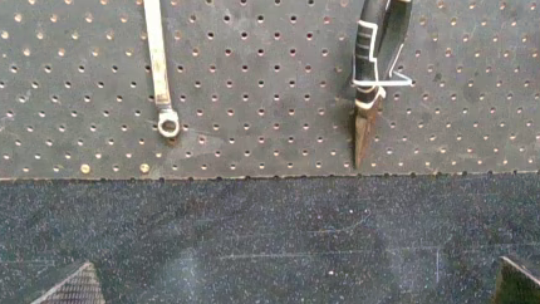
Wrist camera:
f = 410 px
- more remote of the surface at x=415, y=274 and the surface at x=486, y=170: the surface at x=486, y=170
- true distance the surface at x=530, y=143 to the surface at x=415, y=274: 19.2 cm
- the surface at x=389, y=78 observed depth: 33.8 cm
